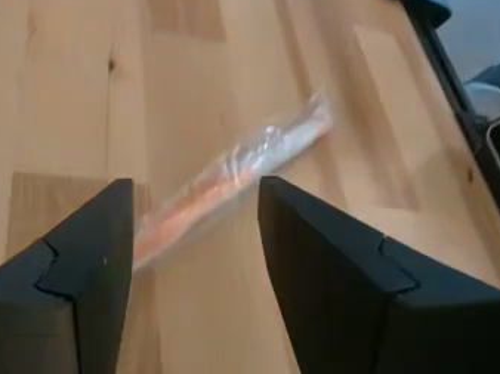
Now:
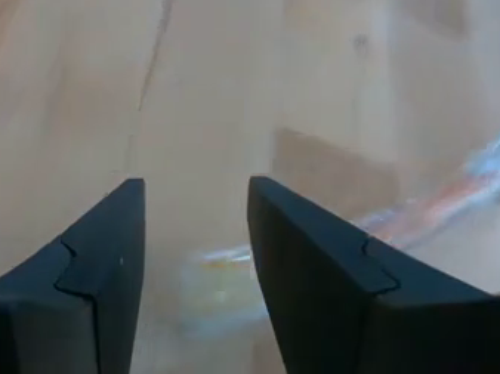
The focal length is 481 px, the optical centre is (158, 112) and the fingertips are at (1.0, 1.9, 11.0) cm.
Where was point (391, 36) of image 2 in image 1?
[144, 53]
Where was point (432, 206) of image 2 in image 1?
[170, 219]
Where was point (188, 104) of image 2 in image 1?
out of view
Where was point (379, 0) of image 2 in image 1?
[129, 18]
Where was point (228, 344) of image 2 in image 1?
out of view
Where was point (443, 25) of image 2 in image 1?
[197, 35]
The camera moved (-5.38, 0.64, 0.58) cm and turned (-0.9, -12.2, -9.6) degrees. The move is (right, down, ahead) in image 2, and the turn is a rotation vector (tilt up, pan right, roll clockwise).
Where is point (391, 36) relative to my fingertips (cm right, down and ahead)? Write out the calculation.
Match in image 1: (144, 53)
Lens distortion: small
Without the rotation = (144, 53) rotated by (0.9, 12.2, 9.6) degrees = (258, 51)
Disparity in x = 258 - 391 = -133 px
Pixels from centre = 258 - 158 = 100 px
Depth = (focal length * move right - pixels from centre * move ahead) / disparity = (481 * (-5.38) - 100 * 0.58) / (-133) = (-2587.78 - 58) / (-133) = -2645.78 / (-133) = 19.9 cm
Right of the camera = (x - centre x) * depth / focal length = (391 - 158) * 19.9 / 481 = 9.6 cm
Down from the camera = (y - centre y) * depth / focal length = (36 - 112) * 19.9 / 481 = -3.1 cm
Offset = (right, down, depth) - fingertips = (9.6, -3.1, 19.9) - (1.0, 1.9, 11.0) = (8.6, -5.0, 8.9) cm
Would closing now pinch that exact spot? no
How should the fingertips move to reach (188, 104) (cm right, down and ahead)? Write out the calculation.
Match in image 1: out of view, so can't triangulate
Depth by eye ~ 15.1 cm
Right of the camera = (x - centre x) * depth / focal length = (188 - 158) * 15.1 / 481 = 0.9 cm
Down from the camera = (y - centre y) * depth / focal length = (104 - 112) * 15.1 / 481 = -0.3 cm
Offset = (right, down, depth) - fingertips = (0.9, -0.3, 15.1) - (1.0, 1.9, 11.0) = (-0.1, -2.2, 4.1) cm
Would closing now pinch that exact spot? no
